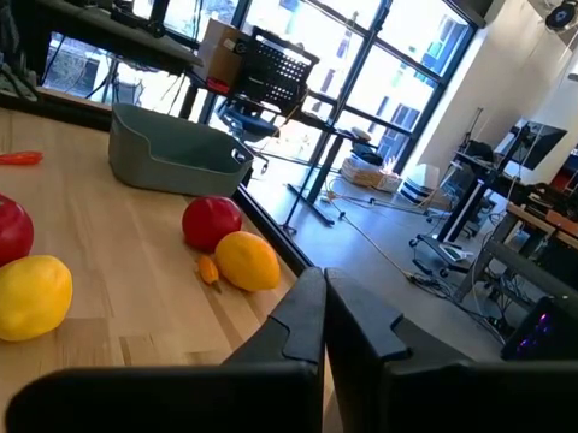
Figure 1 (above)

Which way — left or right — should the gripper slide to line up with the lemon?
Left
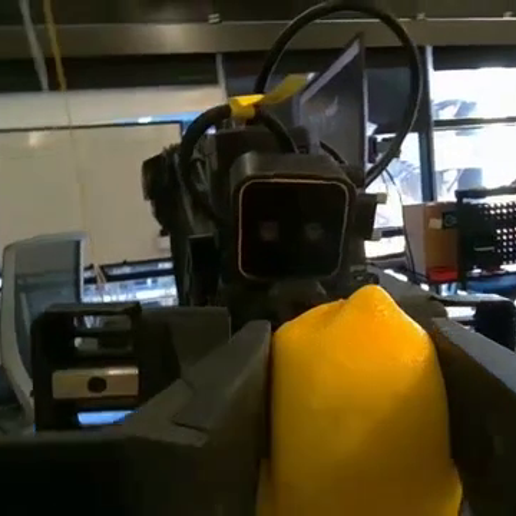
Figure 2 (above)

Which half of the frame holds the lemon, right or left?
Right
